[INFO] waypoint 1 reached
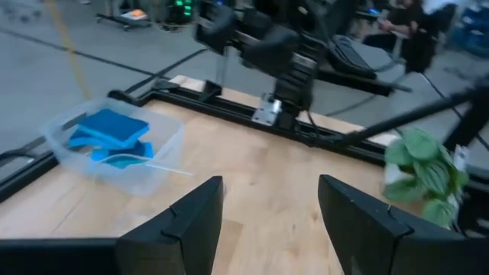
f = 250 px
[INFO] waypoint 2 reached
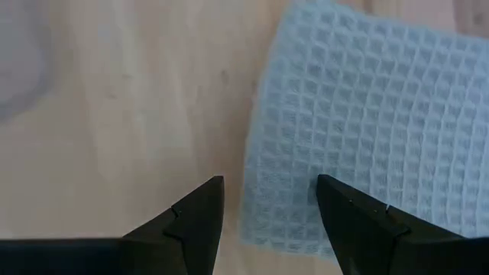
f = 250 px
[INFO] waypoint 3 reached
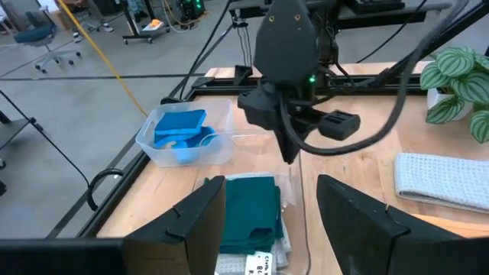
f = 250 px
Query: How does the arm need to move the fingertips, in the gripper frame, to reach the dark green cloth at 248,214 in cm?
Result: left by 0.8 cm, down by 17.0 cm, forward by 20.6 cm
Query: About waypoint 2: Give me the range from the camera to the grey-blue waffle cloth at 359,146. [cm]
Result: 11.1 cm
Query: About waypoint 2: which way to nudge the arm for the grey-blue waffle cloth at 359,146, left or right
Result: right
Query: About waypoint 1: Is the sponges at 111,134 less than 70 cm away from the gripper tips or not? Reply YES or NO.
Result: YES
